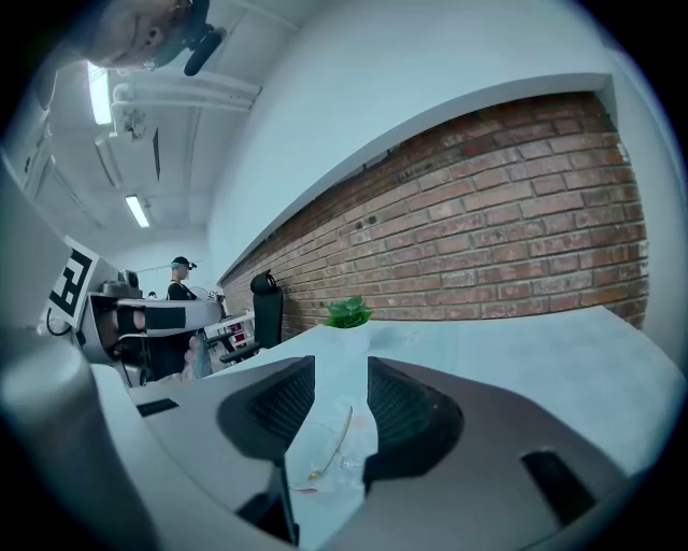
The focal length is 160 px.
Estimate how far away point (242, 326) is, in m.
1.593
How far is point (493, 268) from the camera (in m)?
0.401
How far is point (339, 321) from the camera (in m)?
0.481
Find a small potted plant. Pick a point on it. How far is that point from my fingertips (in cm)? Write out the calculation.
Where the fingertips would meet: at (333, 352), depth: about 10.7 cm
Small potted plant: at (349, 314), depth: about 47.2 cm
Forward = object depth - fingertip depth = 47.2 - 10.7 = 36.5 cm
Right of the fingertips: about 2.7 cm
Down from the fingertips: about 6.2 cm
Distance = sqrt(forward^2 + right^2 + down^2) = sqrt(36.5^2 + 2.7^2 + 6.2^2) = 37.1 cm
